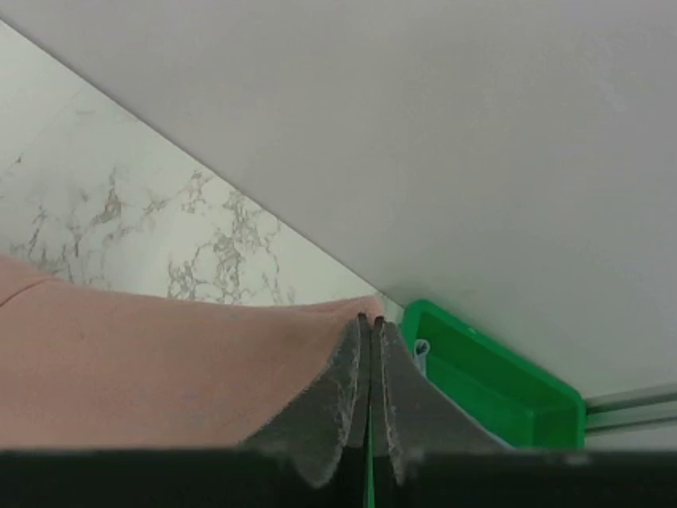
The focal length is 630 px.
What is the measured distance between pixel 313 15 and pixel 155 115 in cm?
18.6

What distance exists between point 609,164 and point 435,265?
0.188 metres

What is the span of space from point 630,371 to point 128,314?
1.652 feet

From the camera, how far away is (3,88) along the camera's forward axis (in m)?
0.472

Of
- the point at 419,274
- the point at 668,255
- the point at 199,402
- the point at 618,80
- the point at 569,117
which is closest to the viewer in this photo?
the point at 199,402

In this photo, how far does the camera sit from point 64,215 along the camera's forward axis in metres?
0.467

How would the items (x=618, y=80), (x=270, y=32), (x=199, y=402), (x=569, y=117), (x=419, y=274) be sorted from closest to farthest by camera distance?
1. (x=199, y=402)
2. (x=618, y=80)
3. (x=569, y=117)
4. (x=270, y=32)
5. (x=419, y=274)

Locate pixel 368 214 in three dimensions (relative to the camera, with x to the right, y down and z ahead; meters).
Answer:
(0.026, -0.034, 0.529)

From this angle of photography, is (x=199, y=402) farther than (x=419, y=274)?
No

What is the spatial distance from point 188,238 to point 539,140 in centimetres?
28.5

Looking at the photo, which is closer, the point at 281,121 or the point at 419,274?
the point at 281,121

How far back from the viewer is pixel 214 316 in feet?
0.747

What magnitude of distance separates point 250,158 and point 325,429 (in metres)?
0.456

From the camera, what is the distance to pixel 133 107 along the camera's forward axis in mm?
521

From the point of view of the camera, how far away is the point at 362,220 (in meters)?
0.538

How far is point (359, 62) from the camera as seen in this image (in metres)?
0.412

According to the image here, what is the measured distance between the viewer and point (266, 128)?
48.8cm

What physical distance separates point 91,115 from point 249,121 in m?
0.128

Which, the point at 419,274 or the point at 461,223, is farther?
the point at 419,274

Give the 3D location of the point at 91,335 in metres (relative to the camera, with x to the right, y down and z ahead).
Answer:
(-0.097, 0.032, 0.251)

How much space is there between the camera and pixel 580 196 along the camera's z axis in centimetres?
43.5

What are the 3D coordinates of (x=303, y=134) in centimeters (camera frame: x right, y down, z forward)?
(-2.6, -9.2, 48.1)

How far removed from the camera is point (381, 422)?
87 millimetres
